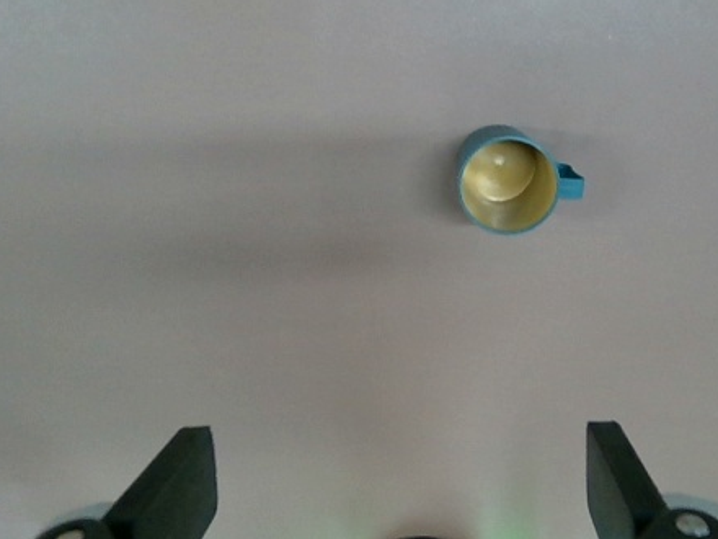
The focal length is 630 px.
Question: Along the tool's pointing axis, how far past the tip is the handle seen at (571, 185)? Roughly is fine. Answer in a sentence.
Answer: Moving straight along its axis, the tool tip reaches the level of the handle seen at (571, 185) after 37 cm.

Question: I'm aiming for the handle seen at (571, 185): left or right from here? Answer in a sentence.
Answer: To bring the tool in line with the handle seen at (571, 185), nudge it right.

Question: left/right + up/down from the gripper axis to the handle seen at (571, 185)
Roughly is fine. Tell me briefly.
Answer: Shift 12 cm to the right and 3 cm up.

